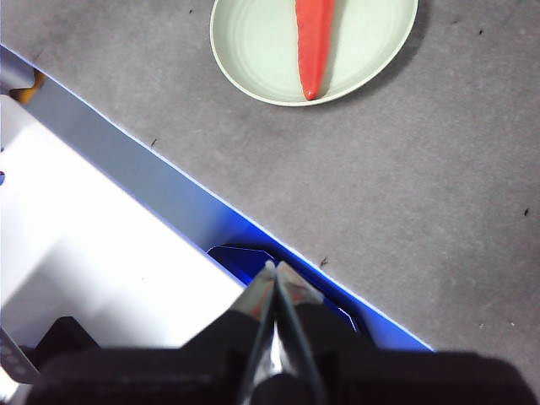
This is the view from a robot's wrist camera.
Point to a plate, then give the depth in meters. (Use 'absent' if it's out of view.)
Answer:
x=253, y=41, 0.399 m
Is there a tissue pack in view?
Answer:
no
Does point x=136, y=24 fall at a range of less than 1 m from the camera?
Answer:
yes
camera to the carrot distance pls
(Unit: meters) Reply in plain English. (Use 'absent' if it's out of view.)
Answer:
The depth of the carrot is 0.360 m.
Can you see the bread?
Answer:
no
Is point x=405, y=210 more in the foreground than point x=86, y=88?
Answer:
yes
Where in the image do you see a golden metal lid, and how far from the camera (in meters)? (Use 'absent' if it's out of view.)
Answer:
absent
